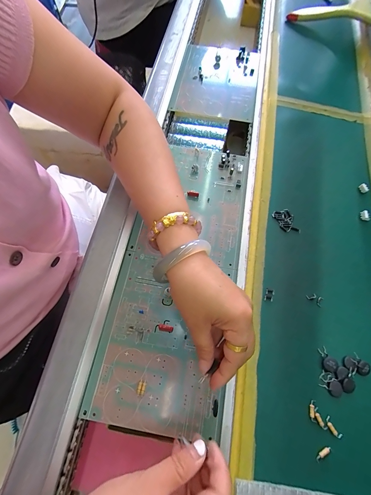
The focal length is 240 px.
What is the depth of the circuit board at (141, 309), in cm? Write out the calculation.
Edges: (194, 148), (148, 432)
Actual size ≈ 37.2 cm
Size in pixels = √((194 − 148)² + (432 − 148)²) = 288 px
Distance from the camera = focal length × actual size ÷ size in pixels = 240 × 37.2 ÷ 288 = 31.0 cm
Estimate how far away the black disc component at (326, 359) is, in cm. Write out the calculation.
Edges: (317, 349), (336, 370)
Actual size ≈ 3.1 cm
Size in pixels = √((336 − 317)² + (370 − 349)²) = 28 px
Distance from the camera = focal length × actual size ÷ size in pixels = 240 × 3.1 ÷ 28 = 26.6 cm
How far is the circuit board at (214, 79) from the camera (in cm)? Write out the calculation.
Edges: (176, 78), (256, 90)
Actual size ≈ 15.2 cm
Size in pixels = √((256 − 176)² + (90 − 78)²) = 81 px
Distance from the camera = focal length × actual size ÷ size in pixels = 240 × 15.2 ÷ 81 = 45.0 cm
